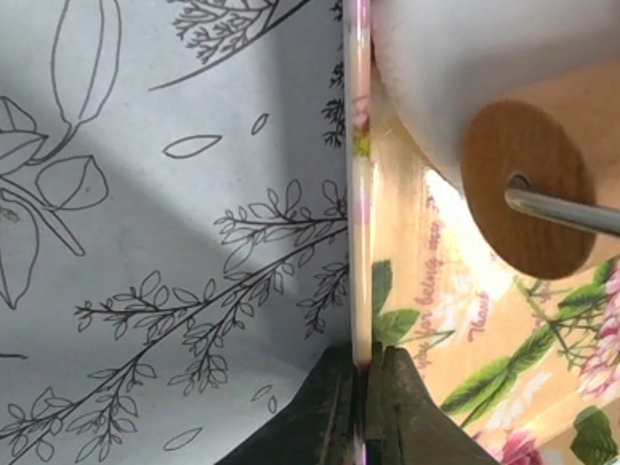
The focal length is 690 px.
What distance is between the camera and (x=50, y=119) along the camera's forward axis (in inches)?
3.78

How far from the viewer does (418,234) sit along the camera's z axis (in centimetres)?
13.6

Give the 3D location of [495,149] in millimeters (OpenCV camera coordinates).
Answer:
(29, -13, 106)

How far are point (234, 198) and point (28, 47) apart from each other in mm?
38

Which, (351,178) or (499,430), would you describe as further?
(499,430)

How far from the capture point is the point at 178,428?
0.136 meters

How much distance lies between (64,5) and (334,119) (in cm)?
4.5

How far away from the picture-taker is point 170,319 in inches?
4.81

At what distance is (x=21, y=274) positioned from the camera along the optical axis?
10.5 centimetres

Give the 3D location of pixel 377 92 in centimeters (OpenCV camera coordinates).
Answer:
(1.1, -2.3, 11.5)

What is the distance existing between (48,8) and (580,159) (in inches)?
2.81

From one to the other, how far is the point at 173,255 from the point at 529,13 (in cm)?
7.0

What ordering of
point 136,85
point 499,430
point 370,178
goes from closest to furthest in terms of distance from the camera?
point 136,85, point 370,178, point 499,430

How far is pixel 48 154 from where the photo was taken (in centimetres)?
9.8

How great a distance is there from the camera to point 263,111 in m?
0.111

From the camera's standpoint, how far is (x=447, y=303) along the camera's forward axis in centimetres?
15.1

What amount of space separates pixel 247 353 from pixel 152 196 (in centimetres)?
4.1

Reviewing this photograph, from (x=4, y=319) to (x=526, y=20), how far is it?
94 millimetres

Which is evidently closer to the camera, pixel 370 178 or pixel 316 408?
pixel 316 408

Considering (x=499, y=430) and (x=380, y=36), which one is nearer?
(x=380, y=36)

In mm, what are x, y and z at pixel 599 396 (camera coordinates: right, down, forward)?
(97, 55, 220)

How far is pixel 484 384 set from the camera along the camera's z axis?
0.582 ft

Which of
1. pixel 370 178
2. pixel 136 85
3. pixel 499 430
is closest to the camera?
pixel 136 85
